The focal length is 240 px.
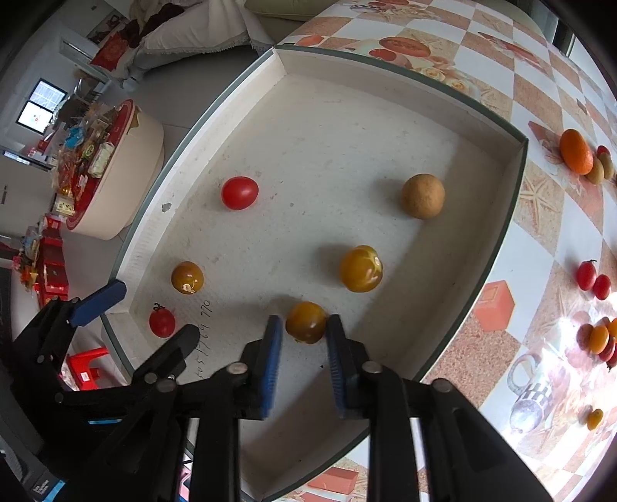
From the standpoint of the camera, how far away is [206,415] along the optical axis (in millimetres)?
53

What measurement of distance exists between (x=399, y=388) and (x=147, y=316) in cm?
20.2

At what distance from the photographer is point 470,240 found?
0.111 m

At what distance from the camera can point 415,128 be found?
0.129m

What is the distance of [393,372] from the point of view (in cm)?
7.2

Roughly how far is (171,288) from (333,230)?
0.433 feet

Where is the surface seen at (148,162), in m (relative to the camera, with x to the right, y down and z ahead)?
(-0.730, -0.478, 0.877)

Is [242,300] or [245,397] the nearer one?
[245,397]

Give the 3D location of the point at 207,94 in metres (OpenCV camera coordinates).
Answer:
(-0.552, -0.981, 1.038)

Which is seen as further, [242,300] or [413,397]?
[242,300]

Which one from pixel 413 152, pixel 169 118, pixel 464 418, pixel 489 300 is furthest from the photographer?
pixel 169 118

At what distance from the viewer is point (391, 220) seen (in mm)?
126

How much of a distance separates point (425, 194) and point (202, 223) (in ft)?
0.492

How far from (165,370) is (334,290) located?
0.103 metres

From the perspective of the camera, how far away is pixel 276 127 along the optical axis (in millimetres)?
160

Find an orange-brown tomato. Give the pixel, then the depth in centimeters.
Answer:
(306,322), 11.3 centimeters

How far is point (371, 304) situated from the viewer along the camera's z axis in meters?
0.123

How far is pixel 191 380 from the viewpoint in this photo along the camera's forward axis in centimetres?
15.0
